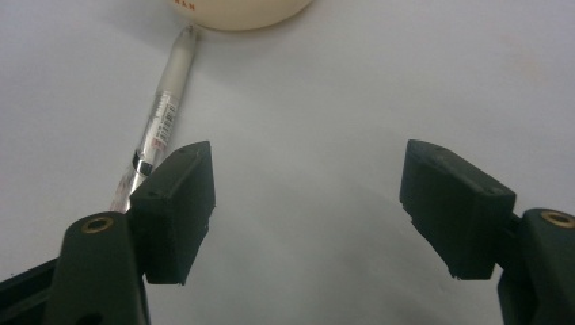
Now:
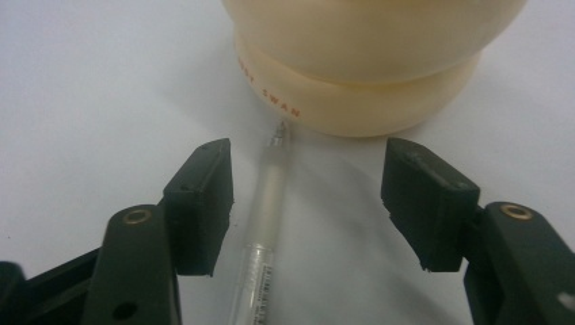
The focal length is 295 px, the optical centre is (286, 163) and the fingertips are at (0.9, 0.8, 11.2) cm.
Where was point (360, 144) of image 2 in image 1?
[252, 38]
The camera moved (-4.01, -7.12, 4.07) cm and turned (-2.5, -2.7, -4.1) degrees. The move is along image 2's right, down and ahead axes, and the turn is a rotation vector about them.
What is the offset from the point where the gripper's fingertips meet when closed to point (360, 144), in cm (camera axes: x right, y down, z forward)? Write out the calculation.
Match in image 1: (252, 38)
Lens distortion: small
Corrected for the turn = (252, 38) rotated by (2.5, 2.7, 4.1) degrees = (275, 21)
Disparity in y = 21 - 144 = -123 px
Pixels from centre = 21 - 163 = -142 px
Depth = (focal length * move down - pixels from centre * move ahead) / disparity = (295 * (-7.12) - (-142) * 4.07) / (-123) = (-2100.4 - (-577.94)) / (-123) = -1522.46 / (-123) = 12.4 cm
Right of the camera = (x - centre x) * depth / focal length = (360 - 286) * 12.4 / 295 = 3.1 cm
Down from the camera = (y - centre y) * depth / focal length = (144 - 163) * 12.4 / 295 = -0.8 cm
From the fingertips = (right, down, depth) - fingertips = (3.1, -0.8, 12.4) - (0.9, 0.8, 11.2) = (2.2, -1.6, 1.2) cm
Between the fingers? no
